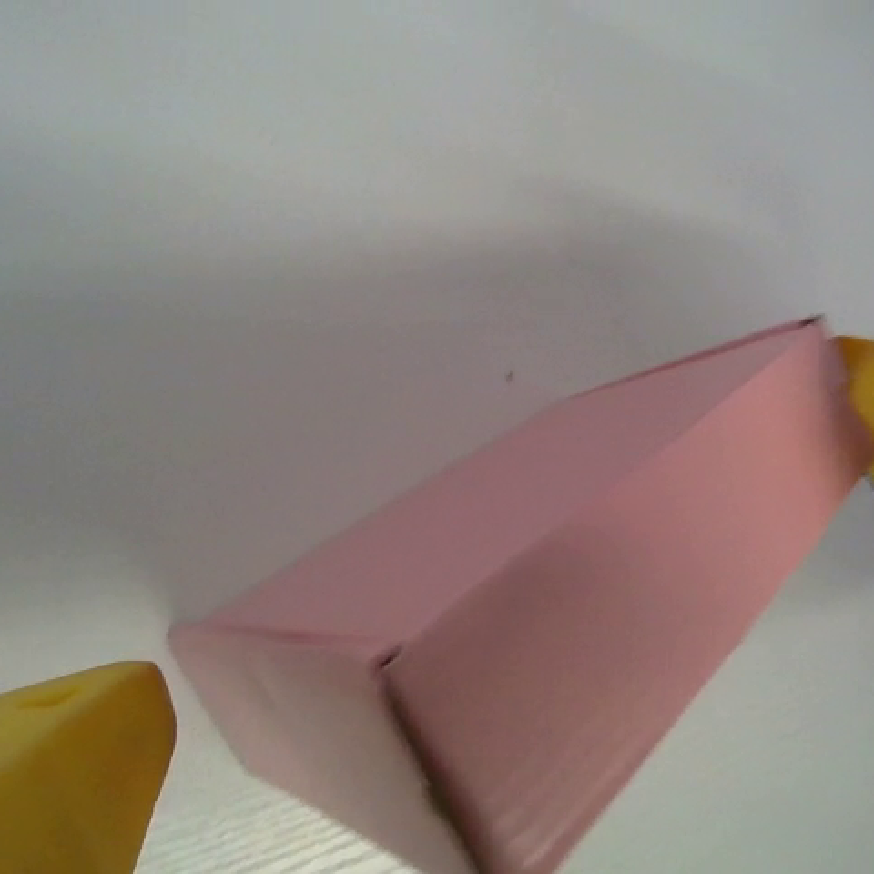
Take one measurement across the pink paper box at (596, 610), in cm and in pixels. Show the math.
Actual size ≈ 15.3 cm
Endpoints: (291, 792), (869, 450)
Size in the image = √((869 − 291)² + (792 − 450)²) = 672 px
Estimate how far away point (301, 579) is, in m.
0.155
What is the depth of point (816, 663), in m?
0.348
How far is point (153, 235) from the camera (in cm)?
17.6
